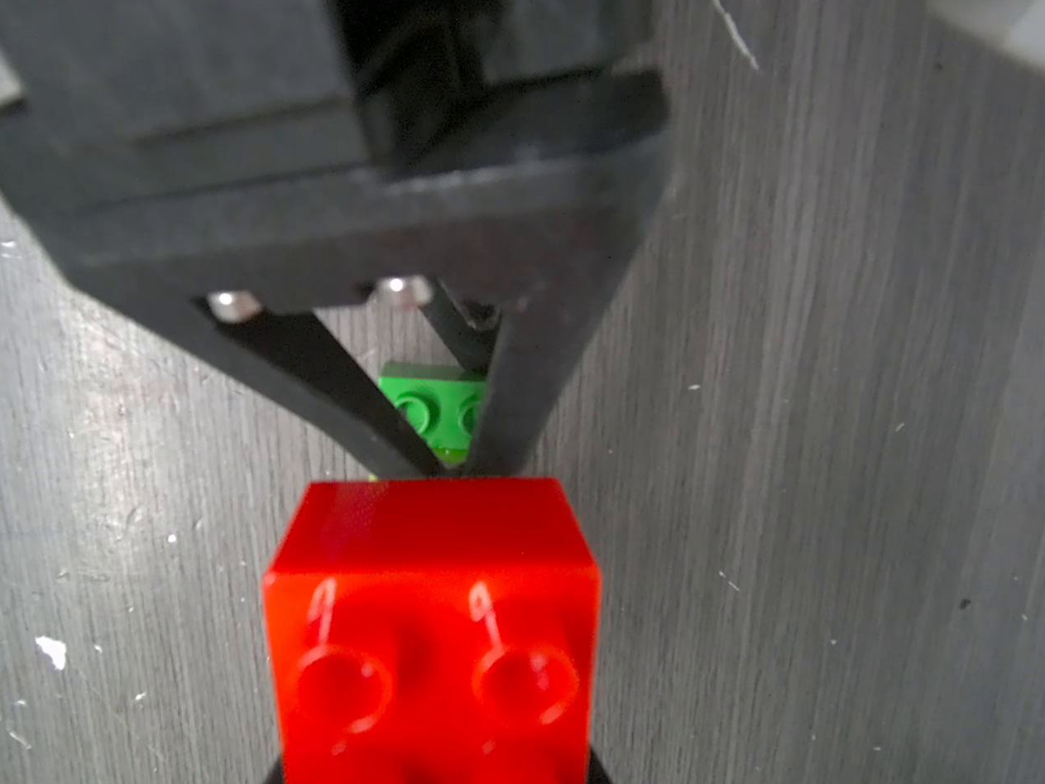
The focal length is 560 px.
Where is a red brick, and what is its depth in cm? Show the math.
Pixel: (432, 644)
Opposite edges: (273, 678), (594, 673)
Span in pixels = sqrt((594 - 273)**2 + (678 - 673)**2) = 321 px
True span ~ 3.3 cm
Depth = focal length * true span / span in pixels = 560 * 3.3 / 321 = 5.8 cm
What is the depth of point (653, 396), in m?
0.155
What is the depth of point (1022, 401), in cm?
16.1
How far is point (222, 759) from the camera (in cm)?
17.3
